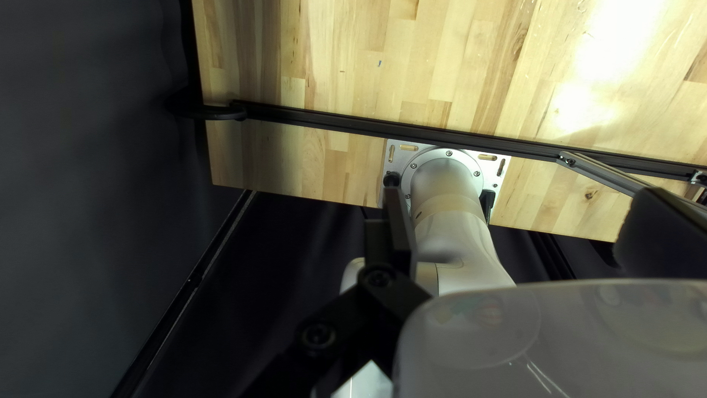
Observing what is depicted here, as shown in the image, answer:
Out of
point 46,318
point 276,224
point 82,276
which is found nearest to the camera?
point 46,318

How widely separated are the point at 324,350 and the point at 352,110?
51.8 cm

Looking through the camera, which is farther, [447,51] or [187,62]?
[187,62]

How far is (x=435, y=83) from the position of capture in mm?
542

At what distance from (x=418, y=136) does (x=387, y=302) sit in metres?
0.504

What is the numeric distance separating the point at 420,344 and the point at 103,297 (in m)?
0.608

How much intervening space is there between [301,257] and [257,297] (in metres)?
0.133

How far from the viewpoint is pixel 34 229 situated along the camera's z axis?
16.95 inches

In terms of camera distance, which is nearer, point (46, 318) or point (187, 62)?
point (46, 318)

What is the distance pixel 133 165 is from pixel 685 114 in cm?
77.3

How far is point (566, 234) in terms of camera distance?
65.6 cm

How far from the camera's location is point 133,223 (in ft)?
1.931

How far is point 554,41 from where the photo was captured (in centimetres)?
49.8

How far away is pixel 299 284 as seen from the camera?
2.690 feet

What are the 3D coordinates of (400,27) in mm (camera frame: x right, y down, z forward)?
(61, -230, 509)

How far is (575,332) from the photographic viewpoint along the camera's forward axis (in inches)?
2.68

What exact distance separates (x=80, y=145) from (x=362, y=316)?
512 mm

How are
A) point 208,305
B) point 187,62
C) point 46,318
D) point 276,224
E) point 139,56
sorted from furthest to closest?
point 276,224 > point 208,305 > point 187,62 > point 139,56 > point 46,318

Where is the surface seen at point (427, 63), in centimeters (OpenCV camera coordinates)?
(10.1, -19.2, 53.0)

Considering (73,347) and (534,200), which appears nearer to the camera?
(73,347)

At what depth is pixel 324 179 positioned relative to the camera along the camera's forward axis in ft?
2.127

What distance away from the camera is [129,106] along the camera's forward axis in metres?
0.545

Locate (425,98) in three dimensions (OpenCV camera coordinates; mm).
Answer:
(103, -151, 556)
